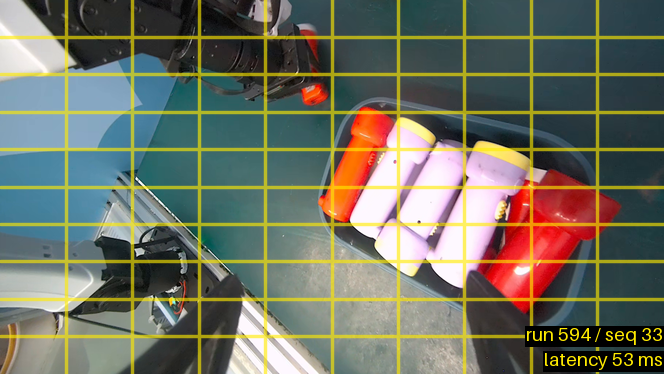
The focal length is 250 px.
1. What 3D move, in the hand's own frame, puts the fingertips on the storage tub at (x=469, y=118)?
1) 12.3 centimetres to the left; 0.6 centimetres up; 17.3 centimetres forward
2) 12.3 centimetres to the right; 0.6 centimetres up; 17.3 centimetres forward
2) 12.3 centimetres to the right; 0.6 centimetres up; 17.3 centimetres forward
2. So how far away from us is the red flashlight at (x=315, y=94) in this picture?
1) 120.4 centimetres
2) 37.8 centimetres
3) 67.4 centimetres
2) 37.8 centimetres
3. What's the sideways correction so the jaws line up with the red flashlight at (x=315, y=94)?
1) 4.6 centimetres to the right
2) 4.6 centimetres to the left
2) 4.6 centimetres to the left
